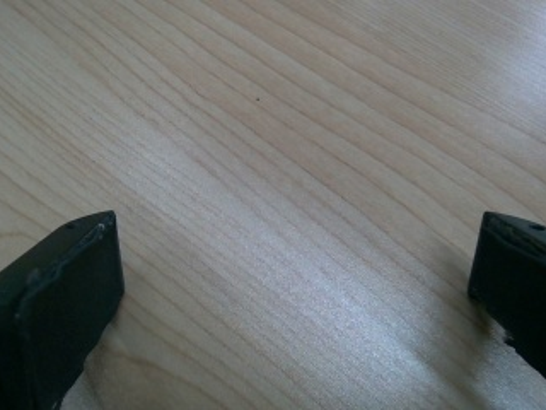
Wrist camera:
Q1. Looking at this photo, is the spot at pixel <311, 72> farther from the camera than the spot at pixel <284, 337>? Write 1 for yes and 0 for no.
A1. 1

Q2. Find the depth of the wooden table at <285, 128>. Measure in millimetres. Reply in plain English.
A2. I'd estimate 122 mm.

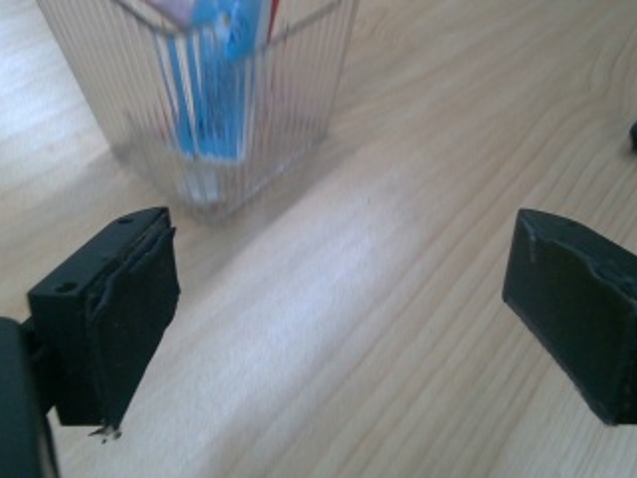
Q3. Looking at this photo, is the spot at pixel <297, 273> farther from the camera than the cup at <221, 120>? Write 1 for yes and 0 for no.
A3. 1

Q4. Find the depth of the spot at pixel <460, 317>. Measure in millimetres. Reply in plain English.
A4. I'd estimate 201 mm.

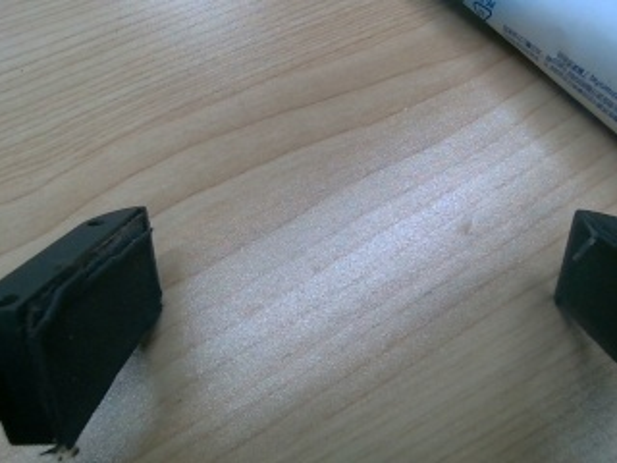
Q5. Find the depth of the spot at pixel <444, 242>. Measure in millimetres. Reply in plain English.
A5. I'd estimate 104 mm.

